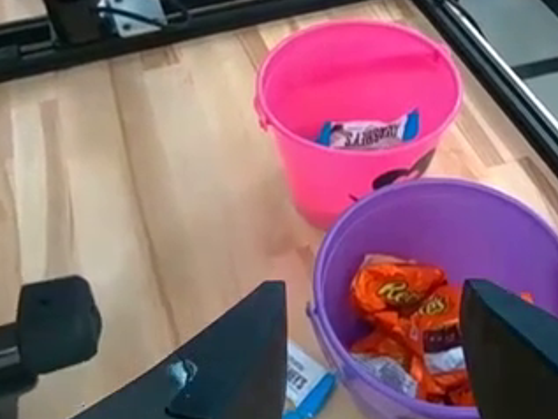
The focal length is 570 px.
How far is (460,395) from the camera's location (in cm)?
34.6

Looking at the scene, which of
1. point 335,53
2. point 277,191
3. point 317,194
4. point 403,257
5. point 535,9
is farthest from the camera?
point 535,9

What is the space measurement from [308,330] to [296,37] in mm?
220

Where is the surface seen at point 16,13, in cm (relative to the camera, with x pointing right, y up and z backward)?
(-29.4, 22.2, -67.9)

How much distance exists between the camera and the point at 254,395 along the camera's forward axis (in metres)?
0.072

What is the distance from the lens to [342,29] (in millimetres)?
450

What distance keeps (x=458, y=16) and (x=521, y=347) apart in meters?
0.608

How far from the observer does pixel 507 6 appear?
2.075m

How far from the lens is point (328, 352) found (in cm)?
29.7

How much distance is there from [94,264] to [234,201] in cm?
12.2

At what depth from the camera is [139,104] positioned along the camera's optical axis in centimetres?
57.9

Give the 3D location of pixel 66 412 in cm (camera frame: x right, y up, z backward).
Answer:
(-14.0, -13.6, -39.4)

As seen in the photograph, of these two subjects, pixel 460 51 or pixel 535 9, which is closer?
pixel 460 51

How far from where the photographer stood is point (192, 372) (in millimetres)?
69

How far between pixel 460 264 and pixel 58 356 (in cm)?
25.6

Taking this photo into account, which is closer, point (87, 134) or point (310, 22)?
point (87, 134)

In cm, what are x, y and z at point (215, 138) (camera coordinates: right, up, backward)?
(-5.7, 6.6, -54.3)

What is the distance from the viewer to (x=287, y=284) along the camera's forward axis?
442 mm

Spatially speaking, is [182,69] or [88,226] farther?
[182,69]

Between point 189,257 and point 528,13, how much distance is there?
202.2 cm

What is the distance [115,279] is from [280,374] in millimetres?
387

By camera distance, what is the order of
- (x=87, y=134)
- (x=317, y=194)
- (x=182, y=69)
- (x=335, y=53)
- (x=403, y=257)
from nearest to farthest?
(x=403, y=257) < (x=317, y=194) < (x=335, y=53) < (x=87, y=134) < (x=182, y=69)

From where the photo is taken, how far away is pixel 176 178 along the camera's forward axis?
1.689 feet
